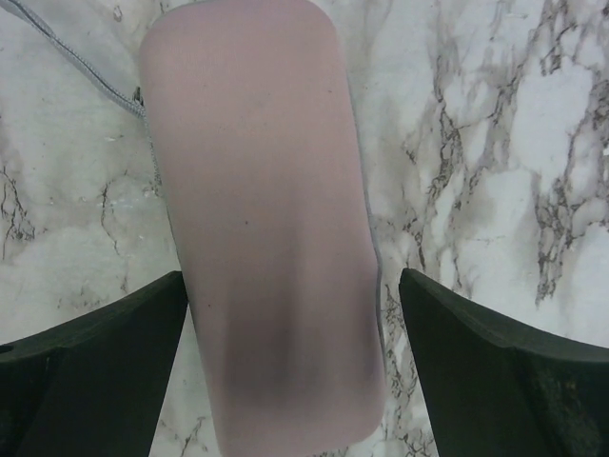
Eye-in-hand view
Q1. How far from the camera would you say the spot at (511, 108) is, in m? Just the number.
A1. 0.186

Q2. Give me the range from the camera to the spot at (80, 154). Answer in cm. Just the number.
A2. 16.1

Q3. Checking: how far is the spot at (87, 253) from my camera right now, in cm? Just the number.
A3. 16.9

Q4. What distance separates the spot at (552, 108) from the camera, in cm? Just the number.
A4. 19.0

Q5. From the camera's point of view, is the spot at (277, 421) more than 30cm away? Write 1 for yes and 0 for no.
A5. 0

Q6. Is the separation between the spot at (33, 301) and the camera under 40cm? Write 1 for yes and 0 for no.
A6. 1

